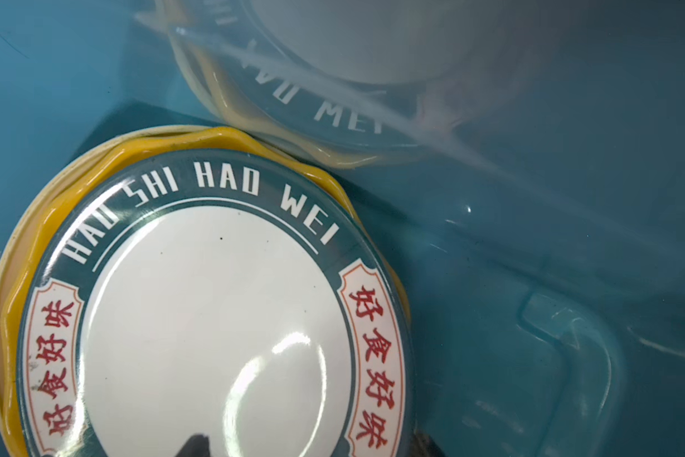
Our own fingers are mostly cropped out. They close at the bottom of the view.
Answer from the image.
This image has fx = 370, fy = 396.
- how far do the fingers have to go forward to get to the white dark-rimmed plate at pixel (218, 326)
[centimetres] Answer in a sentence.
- Measured along the approach axis, the fingertips are short of the white dark-rimmed plate at pixel (218, 326) by 7.5 cm.
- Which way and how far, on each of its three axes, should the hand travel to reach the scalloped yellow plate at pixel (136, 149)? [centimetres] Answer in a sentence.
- The fingertips will meet the scalloped yellow plate at pixel (136, 149) after a gripper-frame move of 7.3 cm to the left, 4.7 cm up and 10.3 cm forward.
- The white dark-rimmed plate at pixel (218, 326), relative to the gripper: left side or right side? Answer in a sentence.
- To center on the white dark-rimmed plate at pixel (218, 326), the arm must translate left.
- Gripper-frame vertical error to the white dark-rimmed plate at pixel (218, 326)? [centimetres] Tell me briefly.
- Move the gripper 2.2 cm down.
